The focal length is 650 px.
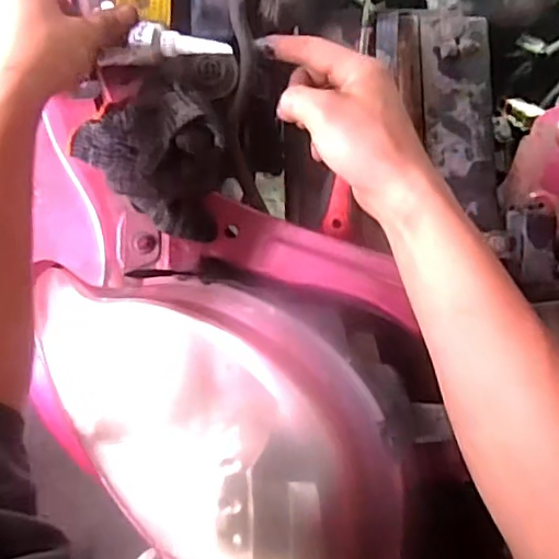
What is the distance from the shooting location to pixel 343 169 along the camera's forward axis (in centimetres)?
37.8

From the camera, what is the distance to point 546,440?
13.45 inches

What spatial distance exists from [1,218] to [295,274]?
21.6cm

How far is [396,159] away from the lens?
364mm

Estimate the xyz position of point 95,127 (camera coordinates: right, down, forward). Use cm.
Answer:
(-13.5, -11.3, 45.6)

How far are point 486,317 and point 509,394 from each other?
0.131 feet

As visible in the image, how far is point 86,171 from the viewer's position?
47.3 centimetres

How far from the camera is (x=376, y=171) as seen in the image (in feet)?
1.211

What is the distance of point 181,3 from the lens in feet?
1.608

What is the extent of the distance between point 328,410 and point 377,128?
0.584 feet

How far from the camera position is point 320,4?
1.683ft

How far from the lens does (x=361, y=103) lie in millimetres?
369

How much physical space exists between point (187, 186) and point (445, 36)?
25.5 centimetres

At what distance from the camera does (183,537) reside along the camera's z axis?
1.641 feet

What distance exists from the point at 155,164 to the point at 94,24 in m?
0.102

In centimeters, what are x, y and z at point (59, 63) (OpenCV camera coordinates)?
(-13.7, -13.6, 38.1)

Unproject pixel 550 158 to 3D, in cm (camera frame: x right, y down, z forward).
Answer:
(26.5, -12.3, 63.6)

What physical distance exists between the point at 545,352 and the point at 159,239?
27.6cm
